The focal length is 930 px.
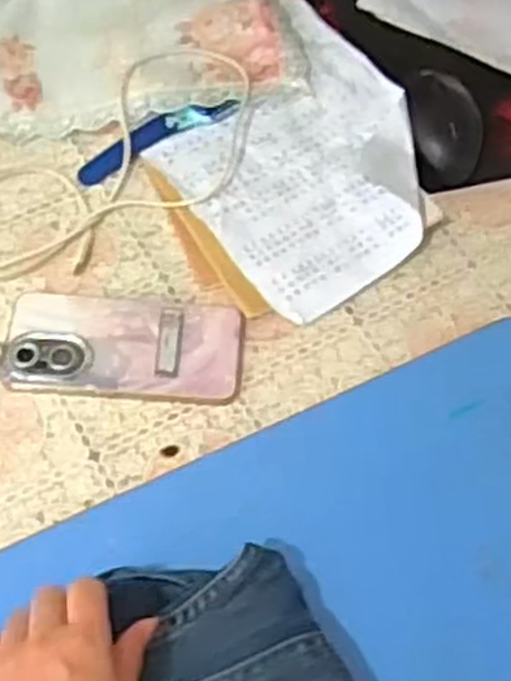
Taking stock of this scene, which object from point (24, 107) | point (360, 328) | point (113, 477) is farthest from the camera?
point (24, 107)

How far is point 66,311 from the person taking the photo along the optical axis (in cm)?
67.2

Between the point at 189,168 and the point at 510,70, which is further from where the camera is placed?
the point at 510,70

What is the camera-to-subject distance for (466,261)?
0.724m

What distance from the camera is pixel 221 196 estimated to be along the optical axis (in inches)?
28.74

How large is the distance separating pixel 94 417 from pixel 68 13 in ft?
1.166

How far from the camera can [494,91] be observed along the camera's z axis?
0.804m

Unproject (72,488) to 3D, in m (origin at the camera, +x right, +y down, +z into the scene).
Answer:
(-0.121, 0.098, 0.617)

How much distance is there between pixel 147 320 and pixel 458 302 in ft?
0.774

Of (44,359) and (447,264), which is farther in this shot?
(447,264)

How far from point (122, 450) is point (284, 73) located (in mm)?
356

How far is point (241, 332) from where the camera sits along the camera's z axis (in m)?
0.673

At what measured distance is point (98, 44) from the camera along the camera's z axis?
0.775 metres

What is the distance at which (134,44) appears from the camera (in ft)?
2.566

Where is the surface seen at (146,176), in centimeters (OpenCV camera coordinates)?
(-8.7, -13.1, 74.5)

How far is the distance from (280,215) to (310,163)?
0.058 m

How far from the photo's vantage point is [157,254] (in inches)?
27.99

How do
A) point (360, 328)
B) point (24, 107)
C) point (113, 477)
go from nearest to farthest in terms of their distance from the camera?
1. point (113, 477)
2. point (360, 328)
3. point (24, 107)

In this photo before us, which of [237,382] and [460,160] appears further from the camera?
[460,160]

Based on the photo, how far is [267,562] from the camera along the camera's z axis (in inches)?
20.95

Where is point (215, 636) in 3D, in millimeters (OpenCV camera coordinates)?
(-22, 164, 511)

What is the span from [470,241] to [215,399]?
0.248 metres

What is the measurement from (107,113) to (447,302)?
0.315 m
